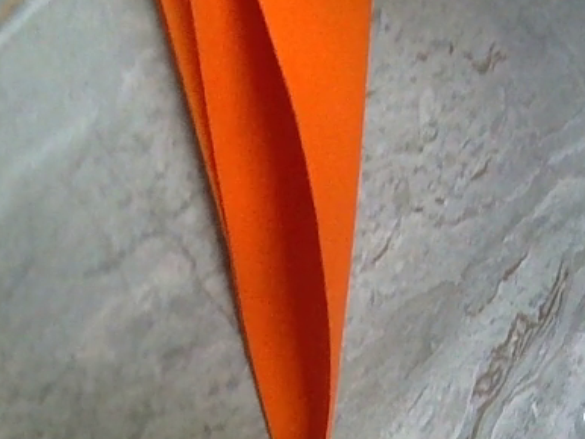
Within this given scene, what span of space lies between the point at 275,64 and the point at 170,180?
0.069 ft

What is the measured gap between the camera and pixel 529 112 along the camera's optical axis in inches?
5.36

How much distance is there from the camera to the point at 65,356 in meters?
0.065

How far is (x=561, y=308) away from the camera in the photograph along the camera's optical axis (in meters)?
0.158

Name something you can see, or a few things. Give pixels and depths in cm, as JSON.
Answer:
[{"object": "folded layers", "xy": [287, 183], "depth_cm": 8.3}]

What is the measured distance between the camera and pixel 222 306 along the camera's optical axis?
0.080 metres

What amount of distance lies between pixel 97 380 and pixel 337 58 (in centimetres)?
5.4

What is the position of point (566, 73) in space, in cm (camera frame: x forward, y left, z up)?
(14.8, -6.8, 3.6)

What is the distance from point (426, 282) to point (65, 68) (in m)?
0.075

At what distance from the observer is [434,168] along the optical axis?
0.366 feet

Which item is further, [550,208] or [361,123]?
[550,208]

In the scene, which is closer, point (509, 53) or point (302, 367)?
point (302, 367)

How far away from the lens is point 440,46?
11.0 centimetres

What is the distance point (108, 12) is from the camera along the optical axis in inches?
2.64

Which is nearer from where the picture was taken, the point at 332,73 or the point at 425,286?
the point at 332,73

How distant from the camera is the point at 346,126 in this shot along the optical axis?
0.090 meters

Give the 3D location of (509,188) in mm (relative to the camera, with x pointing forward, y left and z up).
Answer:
(133, -49, 7)

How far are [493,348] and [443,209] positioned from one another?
0.040 meters
